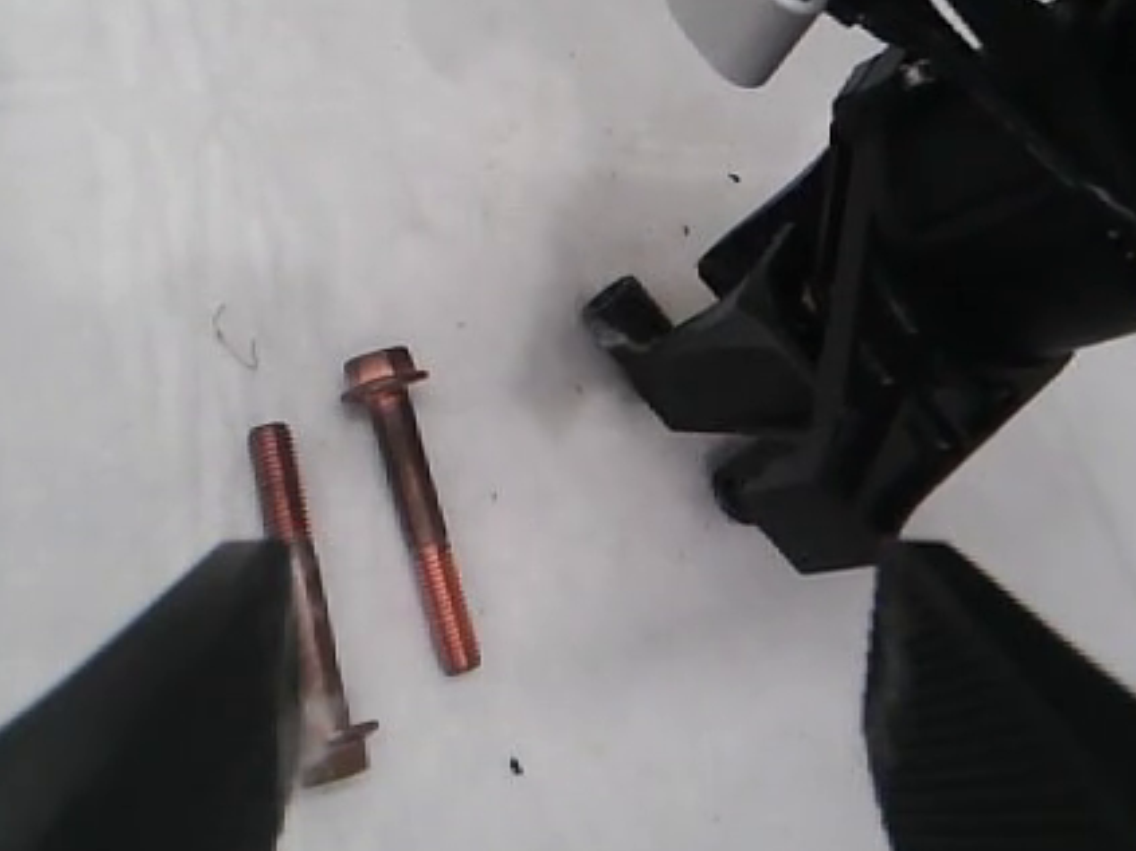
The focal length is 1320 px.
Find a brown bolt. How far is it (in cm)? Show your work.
Position in the image: (382, 374)
Edges: (378, 353), (438, 662)
Span in the image = sqrt((438 - 378)^2 + (662 - 353)^2) = 315 px
Real span ≈ 7.1 cm
Depth = focal length * real span / span in the image = 1320 * 7.1 / 315 = 29.8 cm
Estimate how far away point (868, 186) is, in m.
0.239
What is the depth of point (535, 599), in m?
0.319
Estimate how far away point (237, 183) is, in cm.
31.1
